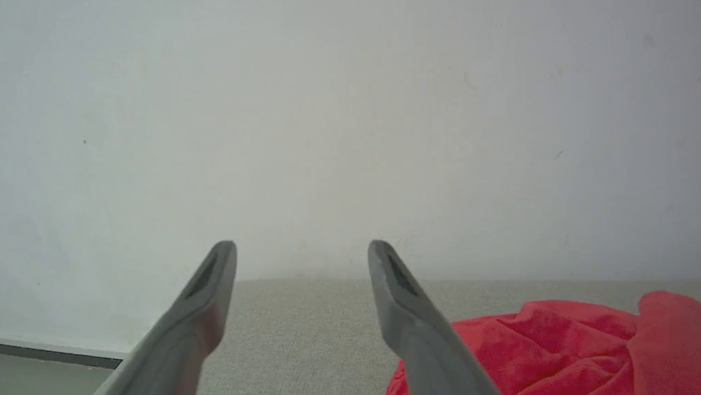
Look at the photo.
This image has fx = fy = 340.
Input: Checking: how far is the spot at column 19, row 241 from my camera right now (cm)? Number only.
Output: 60.5
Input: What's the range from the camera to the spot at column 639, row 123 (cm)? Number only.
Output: 44.0
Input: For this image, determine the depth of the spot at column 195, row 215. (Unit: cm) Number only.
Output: 54.4
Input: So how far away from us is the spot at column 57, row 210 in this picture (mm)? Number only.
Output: 565
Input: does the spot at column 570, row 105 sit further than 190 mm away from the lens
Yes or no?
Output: yes
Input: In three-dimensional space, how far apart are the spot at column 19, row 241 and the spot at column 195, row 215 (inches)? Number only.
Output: 16.7
